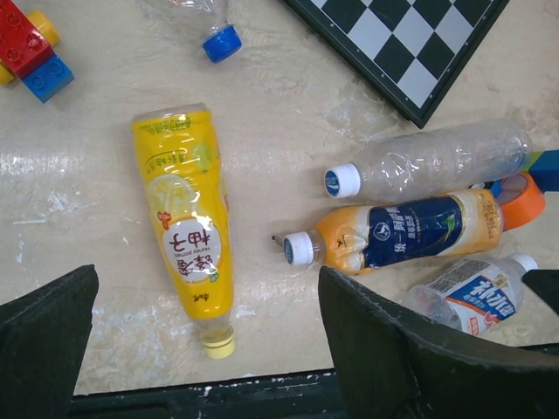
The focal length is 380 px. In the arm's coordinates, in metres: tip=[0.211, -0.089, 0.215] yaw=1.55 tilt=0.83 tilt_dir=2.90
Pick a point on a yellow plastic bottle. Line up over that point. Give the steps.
Yellow plastic bottle: at (176, 148)
Going straight down, the gripper lands at: (171, 236)
Offset right in the image ≈ 0.003 m
Offset up in the image ≈ 0.066 m
Image right, in the arm's axes = (cos(yaw), sin(yaw)) = (cos(1.55), sin(1.55)) = (0.021, 1.000)
Image up, in the arm's axes = (-sin(yaw), cos(yaw)) = (-1.000, 0.021)
Move = offset right × image right + offset up × image up = 0.003 × (0.021, 1.000) + 0.066 × (-1.000, 0.021) = (-0.066, 0.004) m
Goal = tip + move = (0.211, -0.089) + (-0.066, 0.004) = (0.145, -0.085) m
Length of the move = √((-0.066)² + 0.004²) = 0.066 m
Lined up before moving (within 0.02 m)? 0.066 ≥ 0.02, so no
